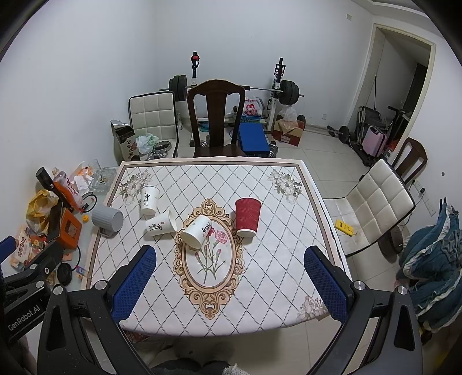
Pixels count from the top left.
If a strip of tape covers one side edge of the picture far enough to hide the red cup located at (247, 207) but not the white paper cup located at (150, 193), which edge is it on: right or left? Right
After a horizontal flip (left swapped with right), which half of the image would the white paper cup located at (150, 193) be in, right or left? Right
